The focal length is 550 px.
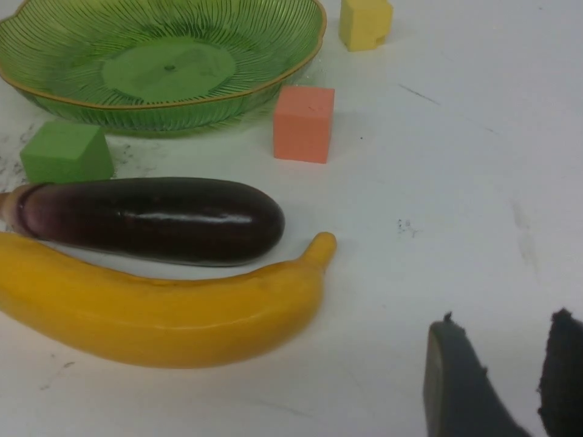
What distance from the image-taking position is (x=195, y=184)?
0.28 meters

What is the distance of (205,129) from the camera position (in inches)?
15.09

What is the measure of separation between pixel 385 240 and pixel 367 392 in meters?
0.10

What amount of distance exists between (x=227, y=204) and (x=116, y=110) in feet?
0.40

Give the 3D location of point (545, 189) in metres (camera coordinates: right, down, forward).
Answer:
(0.157, -0.018, 0.343)

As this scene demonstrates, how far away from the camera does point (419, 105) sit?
410 millimetres

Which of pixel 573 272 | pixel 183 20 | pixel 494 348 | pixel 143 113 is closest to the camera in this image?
pixel 494 348

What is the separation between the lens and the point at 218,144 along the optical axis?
37.3cm

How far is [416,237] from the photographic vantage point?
31.1cm

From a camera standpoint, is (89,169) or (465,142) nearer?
(89,169)

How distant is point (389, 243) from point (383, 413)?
10.2 centimetres

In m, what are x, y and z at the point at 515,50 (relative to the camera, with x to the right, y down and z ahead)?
(0.191, -0.143, 0.475)

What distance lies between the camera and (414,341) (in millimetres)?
260

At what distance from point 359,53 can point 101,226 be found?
284 millimetres

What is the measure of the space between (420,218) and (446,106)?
127 millimetres

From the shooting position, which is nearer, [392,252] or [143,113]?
[392,252]

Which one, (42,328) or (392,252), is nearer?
(42,328)

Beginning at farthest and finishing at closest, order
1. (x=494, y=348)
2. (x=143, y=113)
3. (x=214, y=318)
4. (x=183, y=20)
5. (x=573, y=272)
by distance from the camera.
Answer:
(x=183, y=20), (x=143, y=113), (x=573, y=272), (x=494, y=348), (x=214, y=318)

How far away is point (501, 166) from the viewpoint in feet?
1.18

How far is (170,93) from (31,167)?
0.454 feet

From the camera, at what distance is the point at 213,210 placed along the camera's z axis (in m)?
0.27

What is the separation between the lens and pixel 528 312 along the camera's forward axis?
0.899ft

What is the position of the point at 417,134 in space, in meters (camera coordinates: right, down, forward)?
(0.087, -0.058, 0.384)
